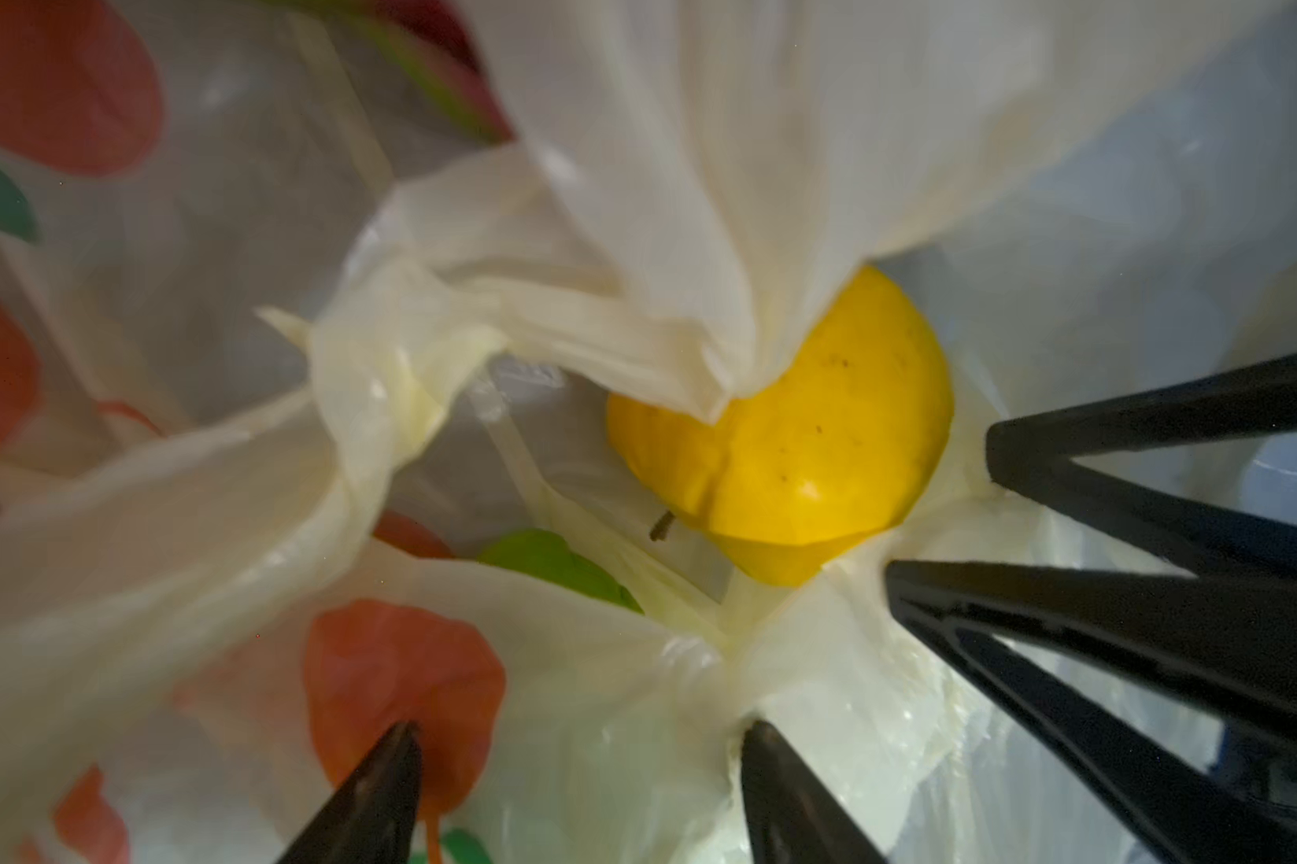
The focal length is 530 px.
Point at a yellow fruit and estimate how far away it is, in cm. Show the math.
Position in the image: (808, 471)
Edges: (669, 507), (946, 367)
Size in pixels = √((946 - 669)² + (507 - 367)²) = 310 px
Actual size ≈ 7.2 cm
Distance from the camera = focal length · actual size / size in pixels = 530 · 7.2 / 310 = 12.3 cm
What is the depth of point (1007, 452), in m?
0.133
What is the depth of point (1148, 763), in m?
0.091
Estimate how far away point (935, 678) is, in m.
0.129
